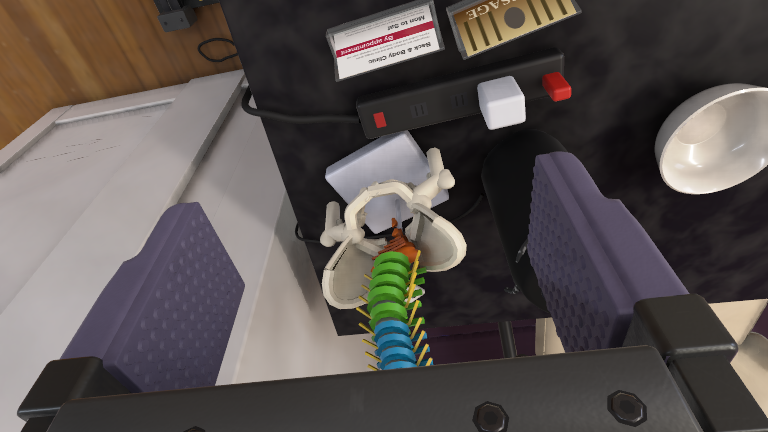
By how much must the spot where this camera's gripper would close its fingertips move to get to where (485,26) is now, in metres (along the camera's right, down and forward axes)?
(0.090, -0.165, 0.234)

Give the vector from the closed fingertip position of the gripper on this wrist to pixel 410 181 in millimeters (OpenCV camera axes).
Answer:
(33, -42, 347)

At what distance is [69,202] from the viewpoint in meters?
0.84

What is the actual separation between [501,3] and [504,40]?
1.53 inches

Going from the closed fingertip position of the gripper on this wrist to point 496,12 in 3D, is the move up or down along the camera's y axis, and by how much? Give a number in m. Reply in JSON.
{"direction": "up", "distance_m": 0.178}

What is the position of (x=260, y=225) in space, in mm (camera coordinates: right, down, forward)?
(-193, 15, 668)

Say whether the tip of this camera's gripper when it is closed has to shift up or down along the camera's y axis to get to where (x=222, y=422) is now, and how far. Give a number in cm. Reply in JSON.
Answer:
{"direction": "down", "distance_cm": 2.7}

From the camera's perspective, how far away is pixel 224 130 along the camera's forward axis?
0.95 meters

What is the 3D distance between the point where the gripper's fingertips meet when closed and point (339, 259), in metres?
0.30

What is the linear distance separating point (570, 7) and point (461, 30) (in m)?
0.09

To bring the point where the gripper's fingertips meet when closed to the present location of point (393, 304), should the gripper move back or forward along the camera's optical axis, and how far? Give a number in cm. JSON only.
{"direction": "forward", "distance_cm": 21.3}

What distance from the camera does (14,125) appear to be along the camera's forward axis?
129.1 cm

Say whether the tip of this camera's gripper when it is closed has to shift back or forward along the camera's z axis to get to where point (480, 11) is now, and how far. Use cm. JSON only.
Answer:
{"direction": "forward", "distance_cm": 24.0}

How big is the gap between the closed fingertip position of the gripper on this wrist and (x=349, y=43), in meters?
0.30

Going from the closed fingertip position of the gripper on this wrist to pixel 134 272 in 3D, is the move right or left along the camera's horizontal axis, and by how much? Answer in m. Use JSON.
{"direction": "left", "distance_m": 0.056}

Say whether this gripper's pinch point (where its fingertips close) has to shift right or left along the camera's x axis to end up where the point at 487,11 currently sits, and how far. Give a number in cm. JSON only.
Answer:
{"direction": "right", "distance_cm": 9.3}

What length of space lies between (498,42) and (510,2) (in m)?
0.04

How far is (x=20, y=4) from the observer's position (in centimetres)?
107.3

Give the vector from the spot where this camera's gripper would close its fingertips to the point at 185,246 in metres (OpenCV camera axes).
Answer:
(-0.049, 0.005, -0.019)

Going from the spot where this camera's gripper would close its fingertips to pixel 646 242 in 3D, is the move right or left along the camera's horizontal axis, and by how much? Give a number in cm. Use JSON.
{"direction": "right", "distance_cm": 5.6}
